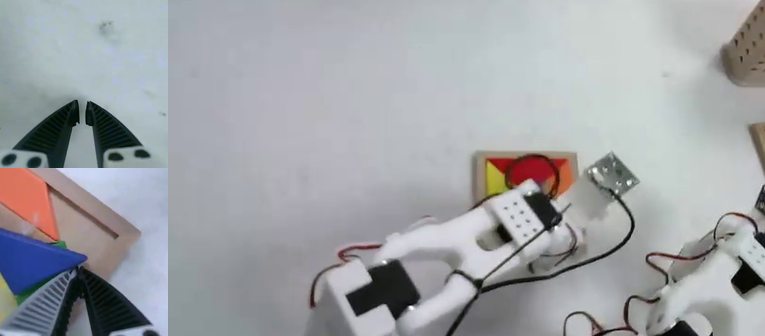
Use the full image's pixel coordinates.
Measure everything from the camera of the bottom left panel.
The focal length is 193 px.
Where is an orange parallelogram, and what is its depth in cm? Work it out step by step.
Position in the image: (17, 191)
Edges: (4, 205), (28, 170)
Span in pixels = √((28 − 4)² + (205 − 170)²) = 42 px
Physical span ≈ 2.3 cm
Depth = focal length × physical span ÷ span in pixels = 193 × 2.3 ÷ 42 = 10.6 cm
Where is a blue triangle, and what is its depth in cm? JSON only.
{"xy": [25, 260], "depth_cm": 10.9}
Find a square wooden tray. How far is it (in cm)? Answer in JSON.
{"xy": [93, 217], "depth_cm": 10.8}
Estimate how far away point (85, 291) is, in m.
0.110
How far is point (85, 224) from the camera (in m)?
0.112
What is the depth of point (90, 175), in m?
0.106
